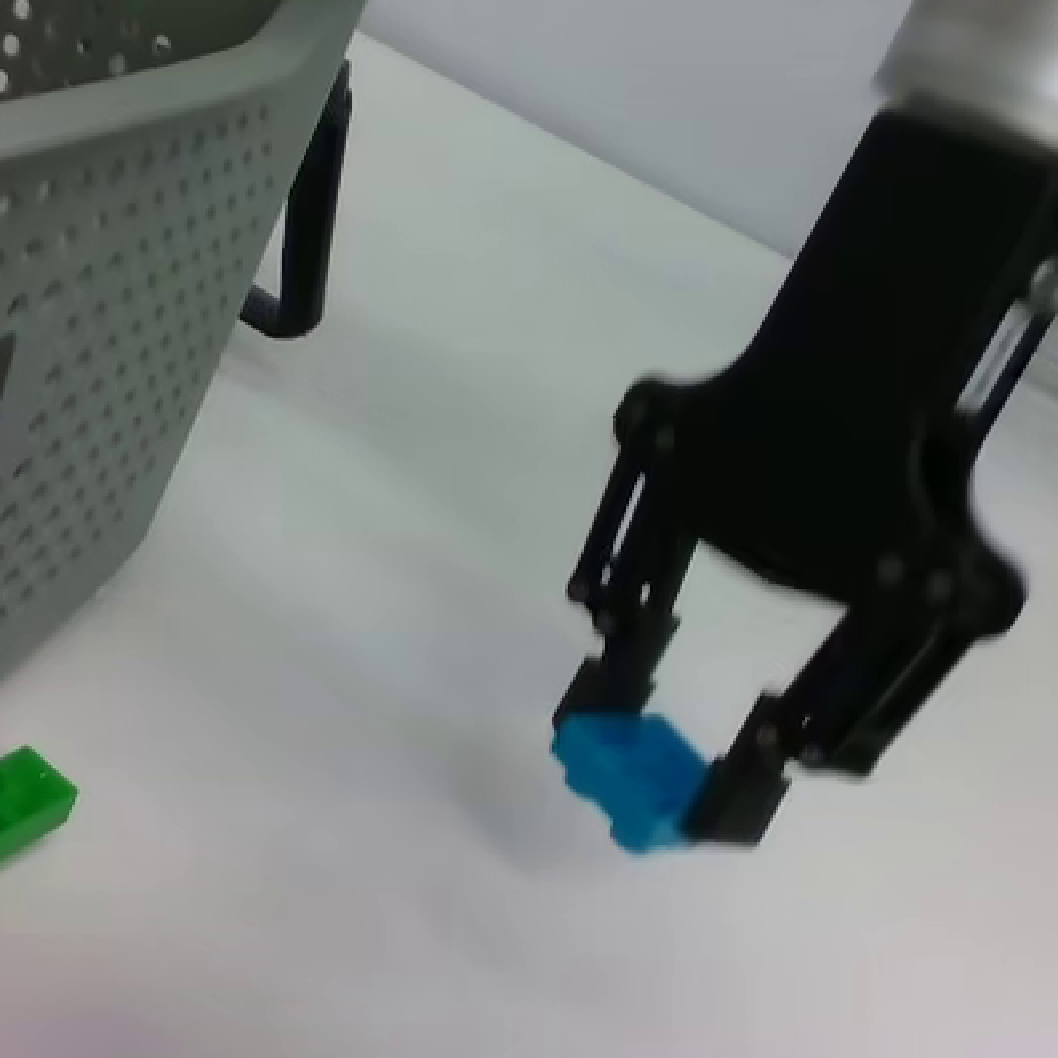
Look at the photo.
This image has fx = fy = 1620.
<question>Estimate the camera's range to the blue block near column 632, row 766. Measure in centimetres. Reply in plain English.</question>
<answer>The depth of the blue block near column 632, row 766 is 35.5 cm.</answer>
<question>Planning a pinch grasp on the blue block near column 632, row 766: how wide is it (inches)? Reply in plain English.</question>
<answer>To fit around the blue block near column 632, row 766, the fingers should spread 1.3 in.</answer>
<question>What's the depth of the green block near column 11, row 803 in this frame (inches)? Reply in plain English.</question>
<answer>In camera coordinates, the green block near column 11, row 803 has a depth of 12.8 in.</answer>
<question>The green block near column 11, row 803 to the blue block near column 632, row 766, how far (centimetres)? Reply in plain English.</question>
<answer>The vector from the green block near column 11, row 803 to the blue block near column 632, row 766 has a length of 13.1 cm.</answer>
